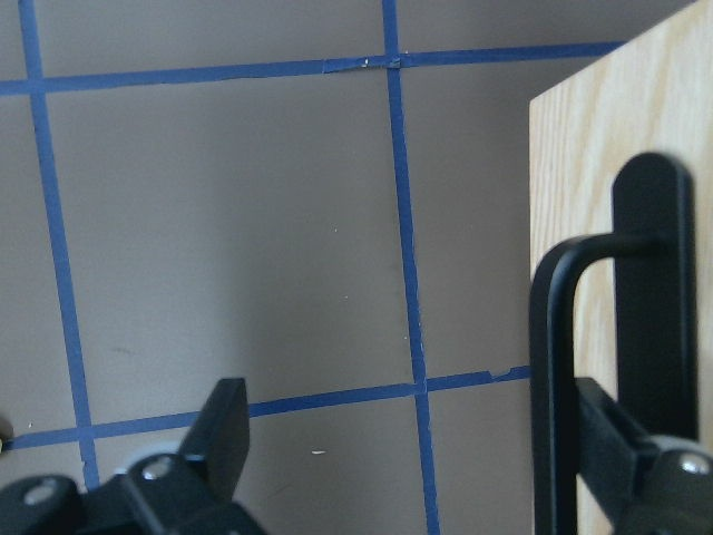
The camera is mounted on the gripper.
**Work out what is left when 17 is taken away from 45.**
28 is left

**For this image, determine the depth of the handle near (552, 369). In centimeters, please. A rough figure will do.**
13

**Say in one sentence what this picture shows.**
A black gripper is next to a black handle fixed to a pale wooden panel, with a grey surface marked by blue lines behind it.

**Using depth, how far is the handle near (552, 369) from the point at (418, 315)? In centimeters, please. A rough figure will do.**
25

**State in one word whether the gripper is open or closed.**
Open

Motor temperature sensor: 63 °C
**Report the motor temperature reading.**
The motor temperature is 63 °C.

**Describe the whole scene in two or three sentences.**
A flat grey surface is crossed by strips of blue tape that form a grid. On the right, a light wooden panel carries a black handle. The dark fingers of a gripper reach in from the bottom of the view.

